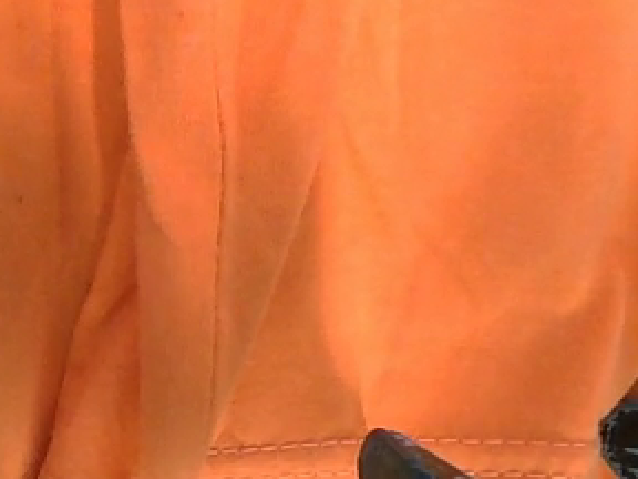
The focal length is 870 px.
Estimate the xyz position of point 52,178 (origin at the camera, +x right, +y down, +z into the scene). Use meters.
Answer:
(-0.039, -0.009, 0.125)

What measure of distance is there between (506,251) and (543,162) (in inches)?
0.64

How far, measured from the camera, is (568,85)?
157 mm

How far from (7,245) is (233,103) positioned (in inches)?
1.52

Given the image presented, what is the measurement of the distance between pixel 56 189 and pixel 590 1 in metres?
0.092

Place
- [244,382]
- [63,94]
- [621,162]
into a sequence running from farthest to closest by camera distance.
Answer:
[621,162], [244,382], [63,94]

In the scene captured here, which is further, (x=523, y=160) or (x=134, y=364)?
(x=523, y=160)

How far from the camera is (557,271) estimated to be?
6.47 inches

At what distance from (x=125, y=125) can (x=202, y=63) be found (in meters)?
0.015

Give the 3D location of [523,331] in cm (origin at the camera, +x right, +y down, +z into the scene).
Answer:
(3.7, 1.7, 16.6)

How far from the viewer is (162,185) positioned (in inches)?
4.88

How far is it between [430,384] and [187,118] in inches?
2.78

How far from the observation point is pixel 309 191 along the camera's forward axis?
0.140 meters

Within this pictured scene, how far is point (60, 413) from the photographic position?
132 mm

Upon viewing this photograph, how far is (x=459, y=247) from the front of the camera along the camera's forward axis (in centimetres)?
15.8

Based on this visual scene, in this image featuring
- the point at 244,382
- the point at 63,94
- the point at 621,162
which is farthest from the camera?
the point at 621,162

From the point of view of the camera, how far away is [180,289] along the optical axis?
0.127 meters

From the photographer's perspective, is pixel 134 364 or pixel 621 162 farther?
pixel 621 162

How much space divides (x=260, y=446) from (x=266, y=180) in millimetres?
49

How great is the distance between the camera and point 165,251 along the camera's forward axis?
0.126 metres

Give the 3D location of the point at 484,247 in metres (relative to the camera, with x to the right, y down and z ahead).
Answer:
(0.028, 0.002, 0.160)

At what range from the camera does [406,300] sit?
0.157m

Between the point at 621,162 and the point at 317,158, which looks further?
the point at 621,162
